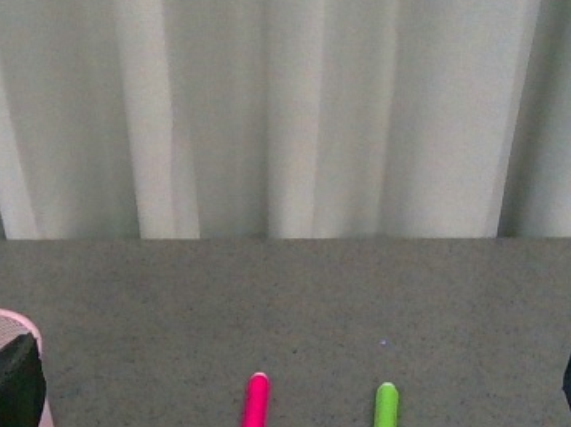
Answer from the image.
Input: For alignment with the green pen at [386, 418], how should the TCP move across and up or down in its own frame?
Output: Right 92 millimetres / down 275 millimetres.
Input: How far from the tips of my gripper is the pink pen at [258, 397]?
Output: 378 millimetres.
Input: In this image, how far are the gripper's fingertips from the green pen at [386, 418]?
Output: 374 millimetres.
